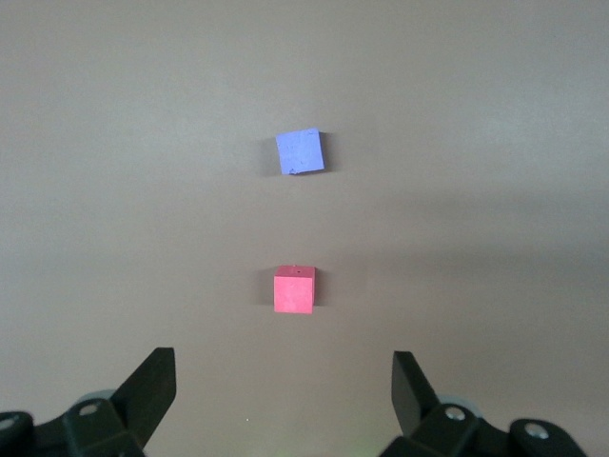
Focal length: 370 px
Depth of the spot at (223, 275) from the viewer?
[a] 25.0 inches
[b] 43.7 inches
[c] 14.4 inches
a
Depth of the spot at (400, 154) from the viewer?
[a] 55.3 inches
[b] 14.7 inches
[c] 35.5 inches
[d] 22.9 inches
d
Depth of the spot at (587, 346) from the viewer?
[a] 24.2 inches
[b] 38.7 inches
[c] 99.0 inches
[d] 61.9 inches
a
